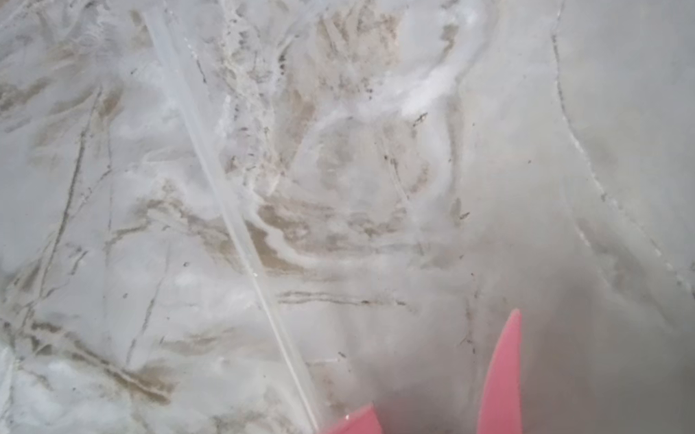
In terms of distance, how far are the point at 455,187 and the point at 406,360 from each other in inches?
2.16

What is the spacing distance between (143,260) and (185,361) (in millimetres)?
45

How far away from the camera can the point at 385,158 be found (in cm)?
16.5

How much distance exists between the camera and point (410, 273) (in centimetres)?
14.7

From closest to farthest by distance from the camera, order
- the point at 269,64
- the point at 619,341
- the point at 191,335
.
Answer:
the point at 619,341, the point at 191,335, the point at 269,64

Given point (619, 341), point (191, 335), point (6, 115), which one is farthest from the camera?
point (6, 115)

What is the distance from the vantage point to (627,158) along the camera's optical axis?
0.429ft

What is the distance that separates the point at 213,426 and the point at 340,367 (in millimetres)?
50

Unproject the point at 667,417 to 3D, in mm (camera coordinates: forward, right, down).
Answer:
(105, 84, 49)

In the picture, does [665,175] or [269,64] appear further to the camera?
[269,64]

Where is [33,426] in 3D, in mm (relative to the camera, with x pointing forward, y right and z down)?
(192, -121, 78)

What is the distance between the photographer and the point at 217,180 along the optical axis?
192 mm

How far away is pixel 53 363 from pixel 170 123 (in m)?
0.102

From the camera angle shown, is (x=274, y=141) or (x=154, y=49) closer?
(x=274, y=141)

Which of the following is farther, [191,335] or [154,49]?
[154,49]

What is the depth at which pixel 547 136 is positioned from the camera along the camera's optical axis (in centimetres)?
14.3

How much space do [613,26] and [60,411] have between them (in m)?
0.238

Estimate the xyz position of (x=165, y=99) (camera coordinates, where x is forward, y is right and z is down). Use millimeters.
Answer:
(218, -75, -45)

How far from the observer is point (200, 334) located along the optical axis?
173 millimetres

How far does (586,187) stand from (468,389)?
0.067m

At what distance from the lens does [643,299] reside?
0.383 ft

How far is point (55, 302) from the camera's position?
0.207 meters

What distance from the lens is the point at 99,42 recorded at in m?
0.247
